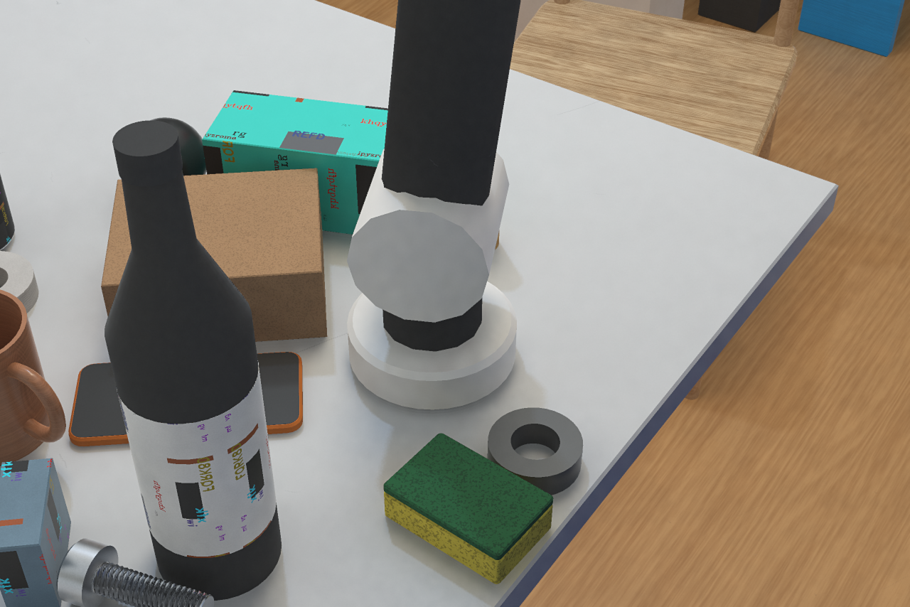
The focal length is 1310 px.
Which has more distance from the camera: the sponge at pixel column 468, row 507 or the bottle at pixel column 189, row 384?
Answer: the sponge
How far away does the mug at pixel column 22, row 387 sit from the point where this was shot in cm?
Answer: 83.6 centimeters
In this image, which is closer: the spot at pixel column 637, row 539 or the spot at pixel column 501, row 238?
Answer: the spot at pixel column 501, row 238
